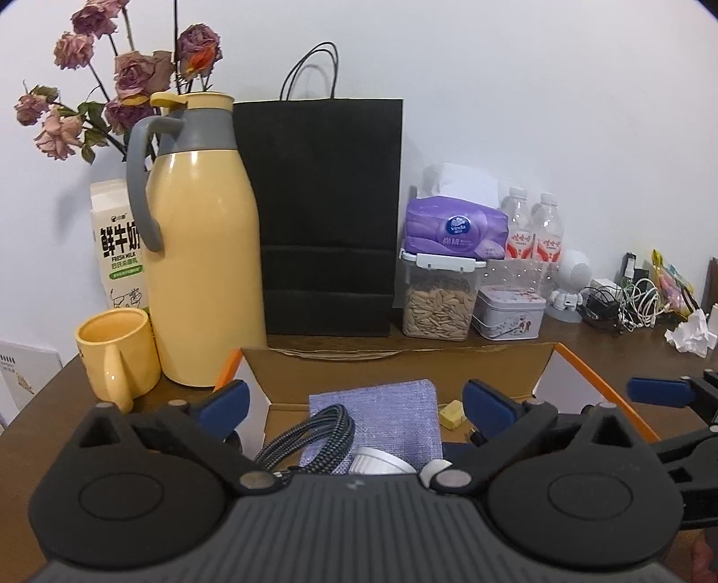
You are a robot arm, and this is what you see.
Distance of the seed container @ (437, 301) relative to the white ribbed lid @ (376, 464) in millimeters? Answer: 307 millimetres.
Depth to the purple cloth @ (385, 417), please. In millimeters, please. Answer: 226 millimetres.
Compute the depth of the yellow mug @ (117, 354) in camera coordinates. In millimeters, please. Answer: 263 millimetres.
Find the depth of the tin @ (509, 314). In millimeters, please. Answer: 462 millimetres.
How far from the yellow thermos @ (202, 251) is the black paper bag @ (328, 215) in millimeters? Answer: 184 millimetres.
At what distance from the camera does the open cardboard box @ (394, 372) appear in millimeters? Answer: 310 millimetres.
